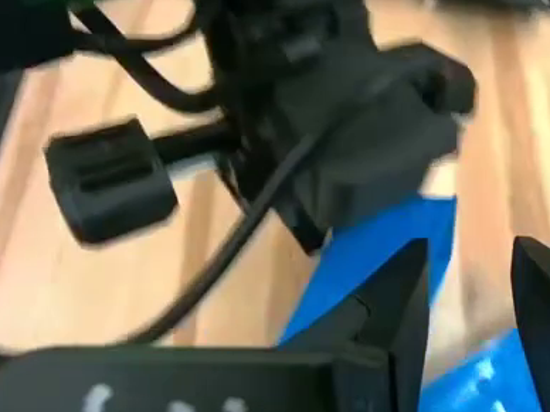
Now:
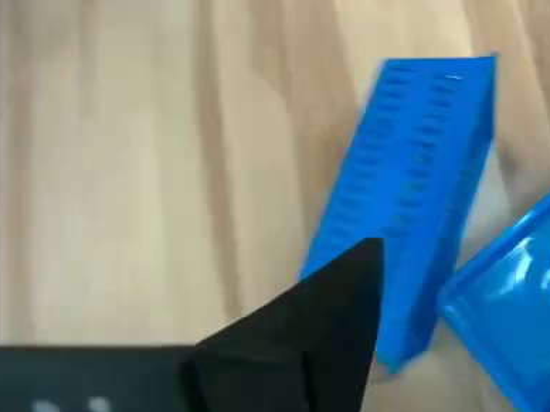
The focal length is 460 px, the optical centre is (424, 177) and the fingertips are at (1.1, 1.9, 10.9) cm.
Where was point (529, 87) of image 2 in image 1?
[500, 222]
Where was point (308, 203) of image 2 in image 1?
[278, 298]
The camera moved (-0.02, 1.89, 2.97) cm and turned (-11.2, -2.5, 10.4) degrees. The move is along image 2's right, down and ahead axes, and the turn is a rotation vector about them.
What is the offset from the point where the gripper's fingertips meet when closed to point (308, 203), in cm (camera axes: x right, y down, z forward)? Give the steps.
In image 1: (278, 298)
Lens distortion: small, but the shift is too small to rely on once the turn is undone
Estimated depth ≈ 30.5 cm
Right of the camera = (x - centre x) * depth / focal length = (308 - 424) * 30.5 / 460 = -7.7 cm
Down from the camera = (y - centre y) * depth / focal length = (203 - 177) * 30.5 / 460 = 1.7 cm
From the fingertips = (right, down, depth) - fingertips = (-7.7, 1.7, 30.5) - (1.1, 1.9, 10.9) = (-8.8, -0.2, 19.6) cm
If I closed now, would that point be between the fingertips? no
